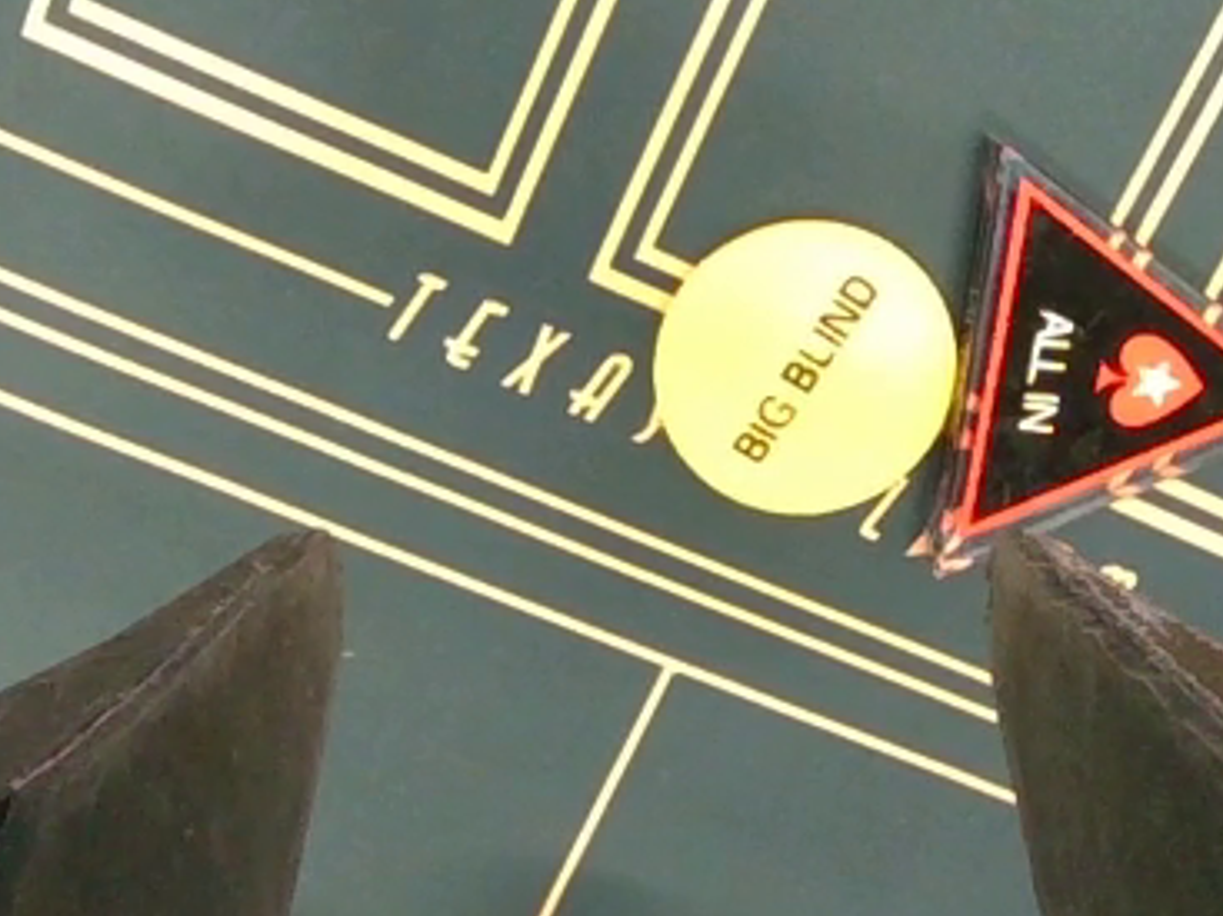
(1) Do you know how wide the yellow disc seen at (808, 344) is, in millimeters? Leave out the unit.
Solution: 48
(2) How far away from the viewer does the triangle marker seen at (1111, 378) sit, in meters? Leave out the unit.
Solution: 0.229
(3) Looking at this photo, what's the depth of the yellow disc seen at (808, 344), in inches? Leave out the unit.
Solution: 9.0
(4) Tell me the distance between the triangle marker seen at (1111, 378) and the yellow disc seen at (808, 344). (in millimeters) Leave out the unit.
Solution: 48
